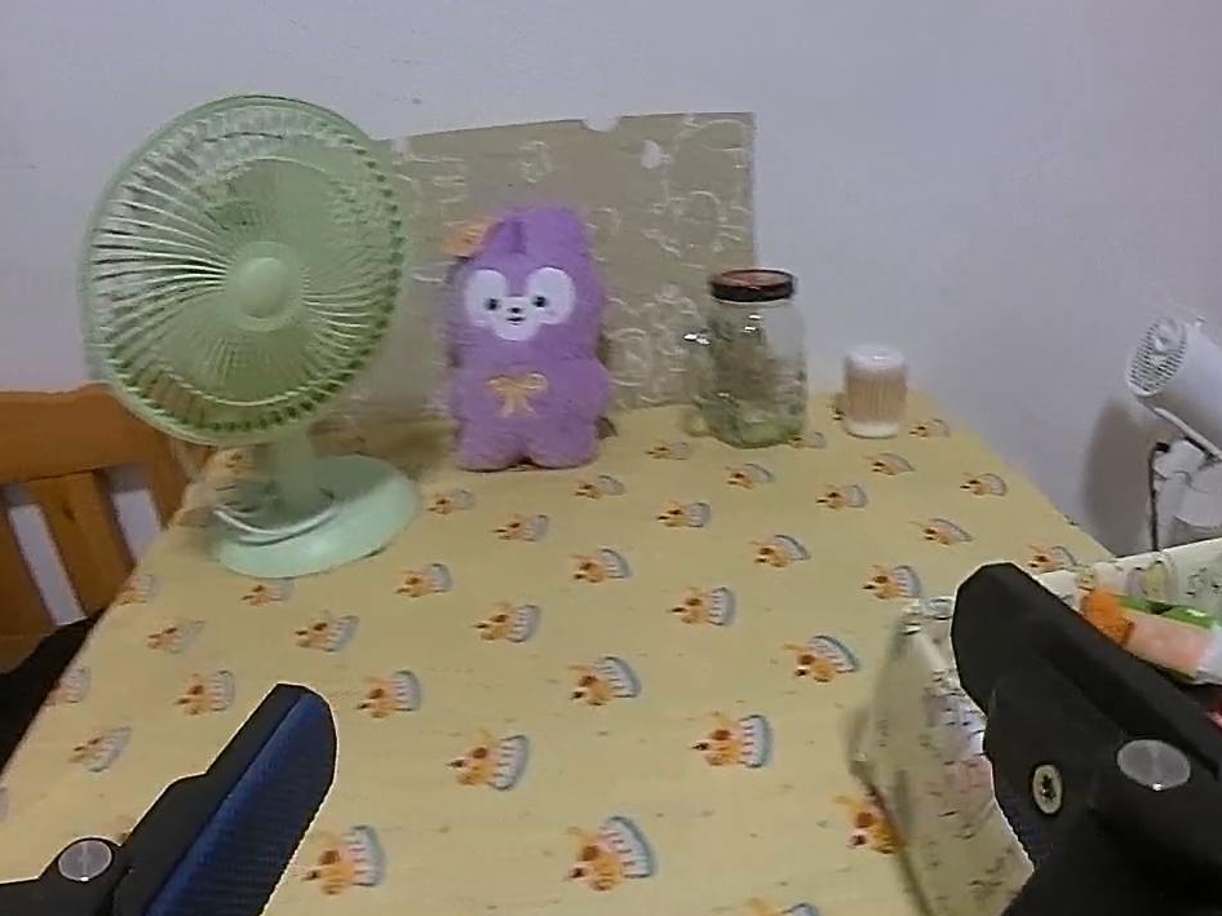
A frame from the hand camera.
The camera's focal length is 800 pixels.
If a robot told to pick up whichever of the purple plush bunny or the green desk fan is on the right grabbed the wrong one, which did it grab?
the green desk fan
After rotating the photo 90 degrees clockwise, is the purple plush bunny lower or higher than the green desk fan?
lower
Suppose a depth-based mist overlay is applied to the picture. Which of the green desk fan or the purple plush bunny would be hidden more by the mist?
the purple plush bunny
